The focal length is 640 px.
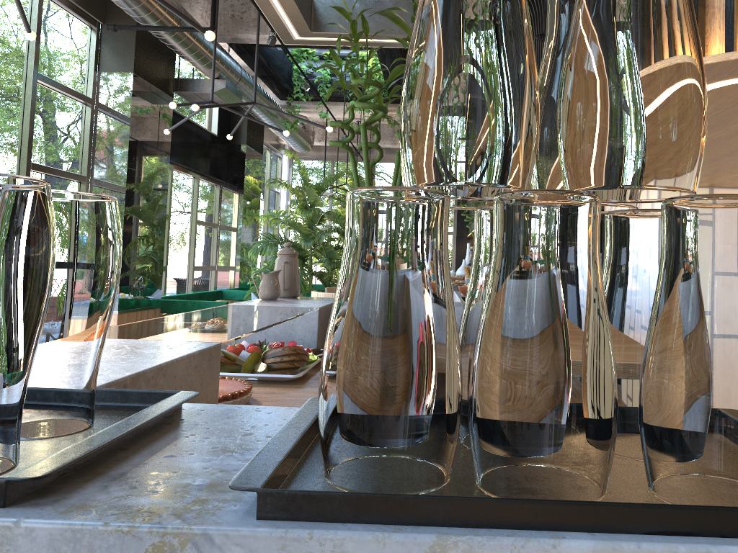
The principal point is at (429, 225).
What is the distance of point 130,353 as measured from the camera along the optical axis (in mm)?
1013

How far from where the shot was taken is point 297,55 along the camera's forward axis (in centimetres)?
998

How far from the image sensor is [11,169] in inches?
217

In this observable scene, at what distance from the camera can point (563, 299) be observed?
0.42 m

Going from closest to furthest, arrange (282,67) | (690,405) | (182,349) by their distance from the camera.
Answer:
(690,405)
(182,349)
(282,67)

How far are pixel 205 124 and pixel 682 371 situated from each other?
10228 millimetres

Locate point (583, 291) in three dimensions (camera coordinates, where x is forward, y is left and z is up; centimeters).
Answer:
(43, -10, -4)

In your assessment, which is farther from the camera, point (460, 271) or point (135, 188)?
point (135, 188)

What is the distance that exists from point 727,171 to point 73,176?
590cm

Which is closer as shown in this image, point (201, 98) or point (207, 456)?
point (207, 456)

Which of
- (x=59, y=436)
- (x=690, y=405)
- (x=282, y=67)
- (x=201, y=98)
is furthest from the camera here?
(x=282, y=67)

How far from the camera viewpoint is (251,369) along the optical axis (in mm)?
1634

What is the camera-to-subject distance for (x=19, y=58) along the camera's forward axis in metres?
5.57

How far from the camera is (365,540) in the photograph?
0.37m

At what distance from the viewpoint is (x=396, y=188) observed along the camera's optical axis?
17.4 inches

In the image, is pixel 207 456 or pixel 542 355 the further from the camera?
pixel 207 456

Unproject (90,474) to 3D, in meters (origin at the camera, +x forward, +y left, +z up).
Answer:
(0.45, 0.24, -0.18)

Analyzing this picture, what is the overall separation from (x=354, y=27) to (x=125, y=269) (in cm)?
546

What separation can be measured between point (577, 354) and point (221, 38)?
7995 millimetres

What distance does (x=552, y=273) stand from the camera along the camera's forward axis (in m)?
0.43

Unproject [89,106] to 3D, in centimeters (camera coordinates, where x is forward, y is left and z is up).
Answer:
(664, 354, 124)

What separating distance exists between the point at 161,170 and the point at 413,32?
7.68 meters

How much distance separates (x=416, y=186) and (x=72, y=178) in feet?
22.6
